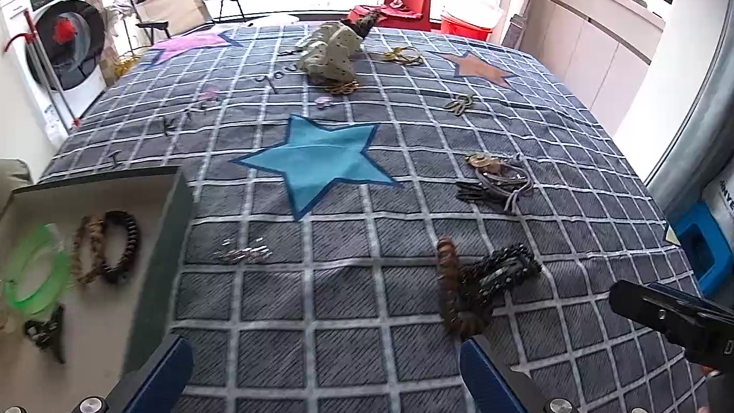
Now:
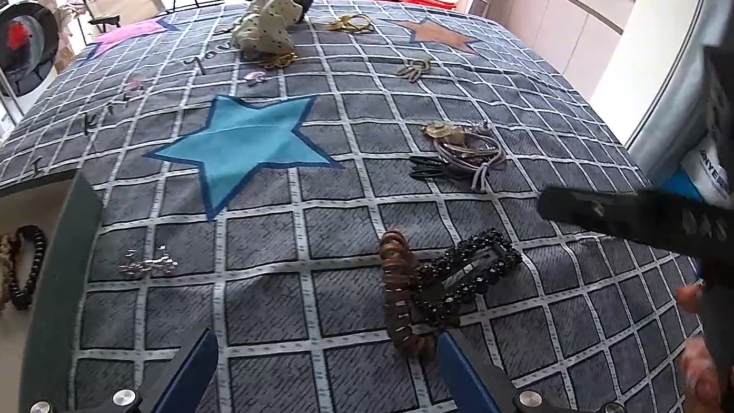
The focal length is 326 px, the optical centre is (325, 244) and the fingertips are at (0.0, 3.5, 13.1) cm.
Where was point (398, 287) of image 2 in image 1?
[450, 280]
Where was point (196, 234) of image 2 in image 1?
[284, 231]
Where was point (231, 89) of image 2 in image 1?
[303, 110]
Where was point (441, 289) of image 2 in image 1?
[479, 286]
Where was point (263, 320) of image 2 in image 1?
[343, 301]
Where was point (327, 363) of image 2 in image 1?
[392, 336]
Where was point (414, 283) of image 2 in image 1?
[459, 279]
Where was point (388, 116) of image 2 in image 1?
[438, 145]
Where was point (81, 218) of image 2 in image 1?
[180, 210]
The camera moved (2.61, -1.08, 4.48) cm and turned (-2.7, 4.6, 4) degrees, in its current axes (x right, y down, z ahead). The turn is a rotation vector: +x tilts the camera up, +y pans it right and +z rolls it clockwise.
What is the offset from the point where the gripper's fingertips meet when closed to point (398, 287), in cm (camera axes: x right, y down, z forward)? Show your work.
In image 1: (450, 280)
Lens distortion: small
Without the rotation = (450, 280) rotated by (2.7, -4.6, -4) degrees = (422, 256)
Shift in y = 256 - 287 = -31 px
Pixels from centre = 256 - 244 = 12 px
Depth = (focal length * move down - pixels from centre * move ahead) / shift = (326 * (-1.08) - 12 * 4.48) / (-31) = (-352.08 - 53.76) / (-31) = -405.84 / (-31) = 13.1 cm
Right of the camera = (x - centre x) * depth / focal length = (398 - 325) * 13.1 / 326 = 2.9 cm
Down from the camera = (y - centre y) * depth / focal length = (287 - 244) * 13.1 / 326 = 1.7 cm
Offset = (right, down, depth) - fingertips = (2.9, 1.7, 13.1) - (0.0, 3.5, 13.1) = (2.9, -1.8, 0.0) cm
Between the fingers? maybe
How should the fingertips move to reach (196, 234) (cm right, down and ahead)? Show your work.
In image 1: (284, 231)
Lens distortion: too large to triangulate
Depth by eye ≈ 17.0 cm
Right of the camera ≈ -7.1 cm
Down from the camera ≈ -0.6 cm
Offset = (right, down, depth) - fingertips = (-7.1, -0.6, 17.0) - (0.0, 3.5, 13.1) = (-7.1, -4.1, 3.9) cm
Between the fingers? no
